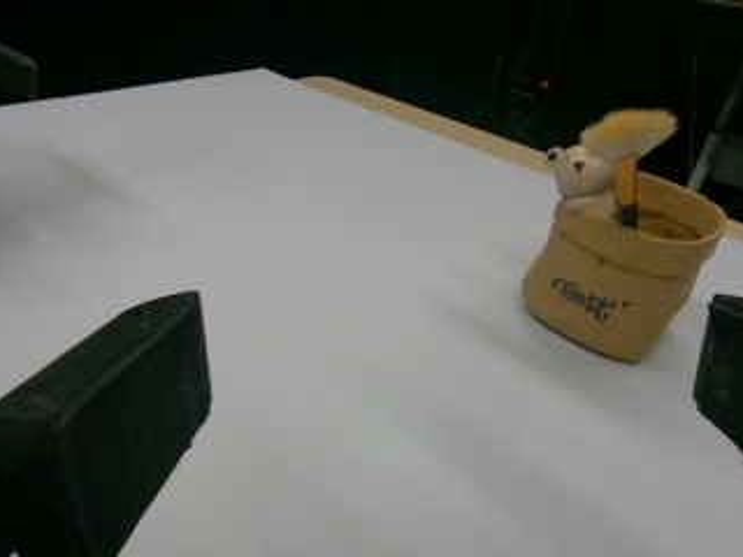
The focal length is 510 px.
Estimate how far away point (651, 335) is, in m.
0.252
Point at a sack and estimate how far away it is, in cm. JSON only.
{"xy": [609, 284], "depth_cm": 24.2}
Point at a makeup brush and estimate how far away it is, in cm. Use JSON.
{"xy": [632, 131], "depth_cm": 21.5}
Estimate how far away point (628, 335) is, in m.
0.252
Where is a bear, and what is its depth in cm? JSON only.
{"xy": [581, 170], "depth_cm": 23.0}
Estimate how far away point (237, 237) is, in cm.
33.5
